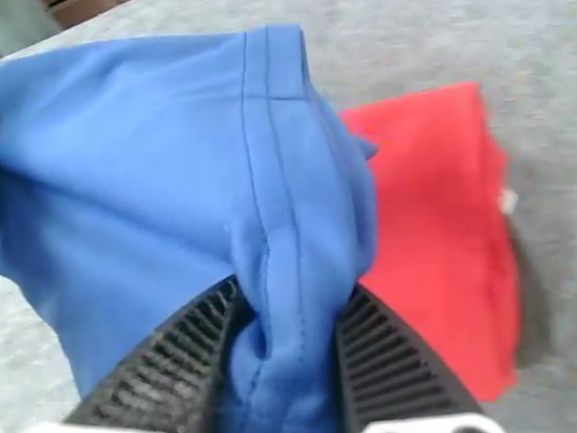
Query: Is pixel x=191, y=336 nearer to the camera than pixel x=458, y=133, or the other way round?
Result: pixel x=191, y=336
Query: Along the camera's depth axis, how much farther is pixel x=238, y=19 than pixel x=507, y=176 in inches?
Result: 3.0
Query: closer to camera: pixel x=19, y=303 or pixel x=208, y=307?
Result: pixel x=208, y=307
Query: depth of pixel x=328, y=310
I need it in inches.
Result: 4.3
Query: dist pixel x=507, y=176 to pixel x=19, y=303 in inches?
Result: 13.0
